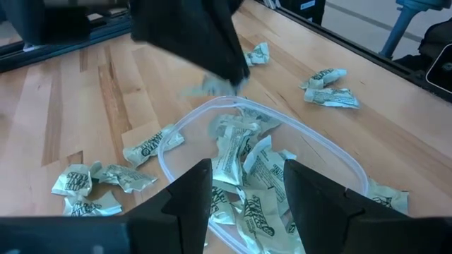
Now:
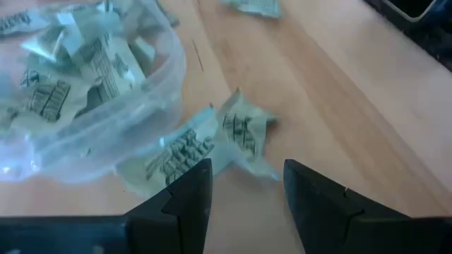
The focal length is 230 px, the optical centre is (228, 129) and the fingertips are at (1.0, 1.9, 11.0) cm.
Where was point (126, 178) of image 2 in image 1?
out of view
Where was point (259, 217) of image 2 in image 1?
out of view
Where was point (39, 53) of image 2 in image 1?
[227, 181]
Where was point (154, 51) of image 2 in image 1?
[294, 155]
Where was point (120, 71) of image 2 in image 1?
[278, 176]
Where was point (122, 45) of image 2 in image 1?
[277, 157]
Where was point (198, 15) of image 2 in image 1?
[292, 113]
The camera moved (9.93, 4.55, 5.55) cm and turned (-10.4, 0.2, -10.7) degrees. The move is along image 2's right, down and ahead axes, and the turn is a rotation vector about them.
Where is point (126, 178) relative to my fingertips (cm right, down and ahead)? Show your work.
Same point in image 1: out of view, so can't triangulate
Estimated depth ≈ 10.5 cm
Right of the camera = (x - centre x) · depth / focal length = (126 - 228) · 10.5 / 230 = -4.7 cm
Down from the camera = (y - centre y) · depth / focal length = (178 - 129) · 10.5 / 230 = 2.2 cm
Offset = (right, down, depth) - fingertips = (-4.7, 2.2, 10.5) - (1.0, 1.9, 11.0) = (-5.7, 0.3, -0.5) cm
Between the fingers? no
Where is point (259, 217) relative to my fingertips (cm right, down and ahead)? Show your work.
Same point in image 1: out of view, so can't triangulate
Estimated depth ≈ 10.1 cm
Right of the camera = (x - centre x) · depth / focal length = (259 - 228) · 10.1 / 230 = 1.4 cm
Down from the camera = (y - centre y) · depth / focal length = (217 - 129) · 10.1 / 230 = 3.9 cm
Offset = (right, down, depth) - fingertips = (1.4, 3.9, 10.1) - (1.0, 1.9, 11.0) = (0.4, 2.0, -0.9) cm
Between the fingers? maybe
